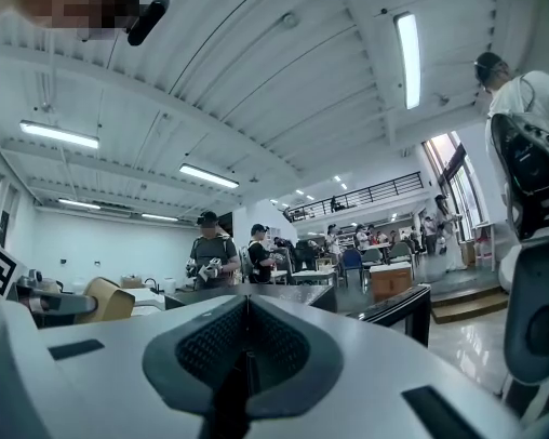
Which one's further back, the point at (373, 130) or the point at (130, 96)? point at (373, 130)
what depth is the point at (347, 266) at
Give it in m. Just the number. 3.59
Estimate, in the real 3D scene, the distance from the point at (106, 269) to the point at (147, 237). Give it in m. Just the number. 1.75
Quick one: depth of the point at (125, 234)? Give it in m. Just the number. 3.94
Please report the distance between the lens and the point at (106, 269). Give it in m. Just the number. 3.43
